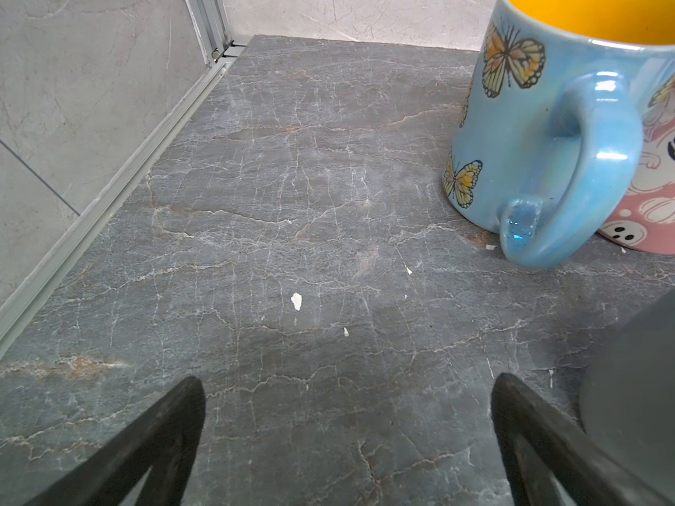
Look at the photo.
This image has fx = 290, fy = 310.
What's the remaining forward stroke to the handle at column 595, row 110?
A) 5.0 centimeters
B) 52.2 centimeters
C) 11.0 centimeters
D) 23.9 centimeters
A) 5.0 centimeters
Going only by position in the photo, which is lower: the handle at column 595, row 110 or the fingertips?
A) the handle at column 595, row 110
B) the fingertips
B) the fingertips
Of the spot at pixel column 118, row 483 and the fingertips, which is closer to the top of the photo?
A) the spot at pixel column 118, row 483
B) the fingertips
B) the fingertips
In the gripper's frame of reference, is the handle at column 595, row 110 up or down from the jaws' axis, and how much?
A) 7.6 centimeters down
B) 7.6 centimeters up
B) 7.6 centimeters up
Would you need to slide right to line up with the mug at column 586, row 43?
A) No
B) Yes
B) Yes
